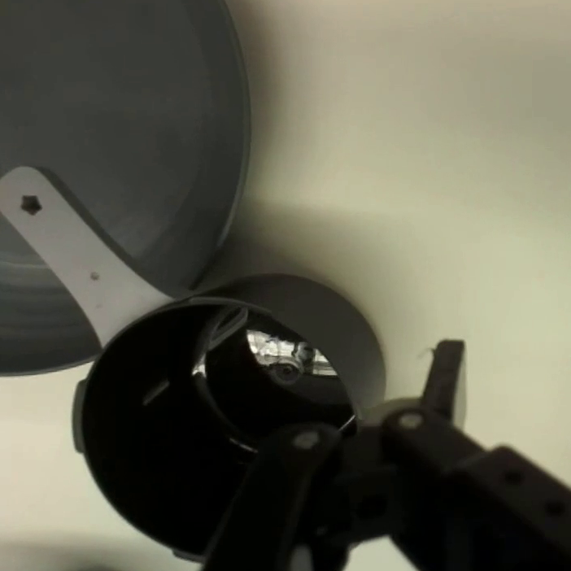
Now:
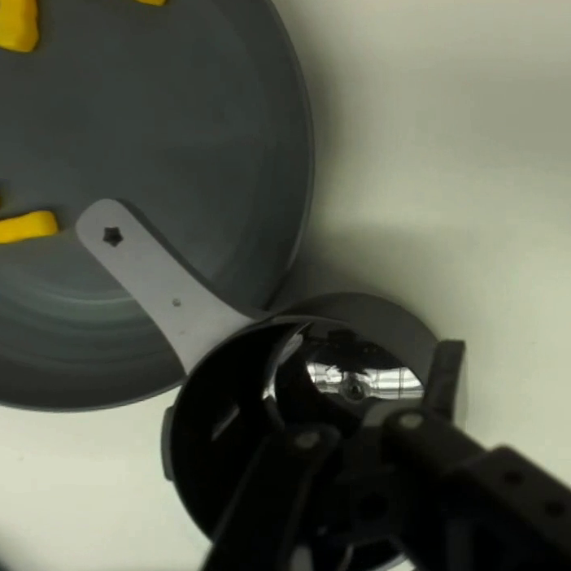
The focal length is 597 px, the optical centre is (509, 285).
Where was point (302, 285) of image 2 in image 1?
[235, 263]
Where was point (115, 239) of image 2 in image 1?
[34, 208]
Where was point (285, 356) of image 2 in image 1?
[222, 335]
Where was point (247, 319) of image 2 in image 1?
[167, 297]
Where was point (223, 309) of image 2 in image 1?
[142, 286]
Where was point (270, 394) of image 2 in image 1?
[200, 370]
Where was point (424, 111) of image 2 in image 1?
[369, 94]
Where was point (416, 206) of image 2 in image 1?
[357, 190]
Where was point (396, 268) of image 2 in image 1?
[334, 251]
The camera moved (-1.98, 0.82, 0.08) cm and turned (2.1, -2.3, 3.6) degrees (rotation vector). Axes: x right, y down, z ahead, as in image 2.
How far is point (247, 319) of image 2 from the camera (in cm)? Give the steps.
In image 1: (167, 297)
Lens distortion: small
Corrected for the turn = (167, 297) rotated by (-2.1, 2.3, -3.6) degrees = (200, 339)
Disparity in x = 200 - 247 = -47 px
Pixels from centre = 200 - 509 = -309 px
Depth = (focal length * move right - pixels from centre * move ahead) / disparity = (597 * (-1.98) - (-309) * 0.08) / (-47) = (-1182.06 - (-24.72)) / (-47) = -1157.34 / (-47) = 24.6 cm
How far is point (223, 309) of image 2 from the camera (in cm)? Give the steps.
In image 1: (142, 286)
Lens distortion: small
Corrected for the turn = (142, 286) rotated by (-2.1, 2.3, -3.6) degrees = (175, 329)
Disparity in x = 175 - 223 = -48 px
Pixels from centre = 175 - 509 = -334 px
Depth = (focal length * move right - pixels from centre * move ahead) / disparity = (597 * (-1.98) - (-334) * 0.08) / (-48) = (-1182.06 - (-26.72)) / (-48) = -1155.34 / (-48) = 24.1 cm
